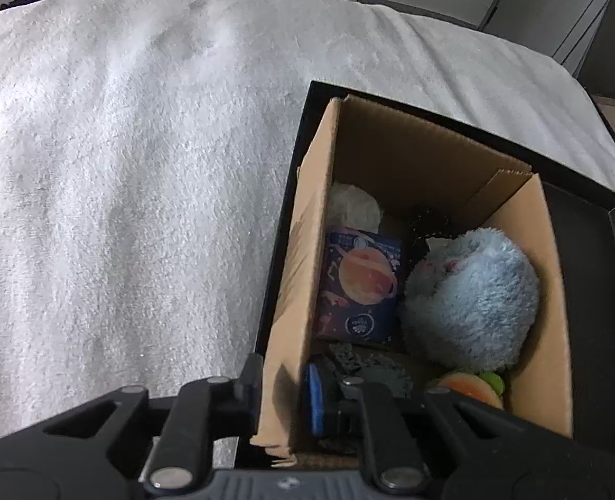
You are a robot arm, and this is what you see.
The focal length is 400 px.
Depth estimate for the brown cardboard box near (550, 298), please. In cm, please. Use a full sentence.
The camera is separated from the brown cardboard box near (550, 298) by 19.0 cm.
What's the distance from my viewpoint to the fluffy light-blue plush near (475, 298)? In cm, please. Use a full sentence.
The fluffy light-blue plush near (475, 298) appears at a camera distance of 18.0 cm.
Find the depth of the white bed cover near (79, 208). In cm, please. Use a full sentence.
The distance between the lens and the white bed cover near (79, 208) is 24.7 cm.
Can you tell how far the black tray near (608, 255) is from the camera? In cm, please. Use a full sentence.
Measured from the camera, the black tray near (608, 255) is 34.1 cm away.
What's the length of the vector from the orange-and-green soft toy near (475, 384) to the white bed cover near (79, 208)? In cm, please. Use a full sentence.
The orange-and-green soft toy near (475, 384) and the white bed cover near (79, 208) are 28.1 cm apart.
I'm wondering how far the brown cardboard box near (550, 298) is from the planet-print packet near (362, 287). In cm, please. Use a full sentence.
From the planet-print packet near (362, 287) to the brown cardboard box near (550, 298) it is 11.1 cm.
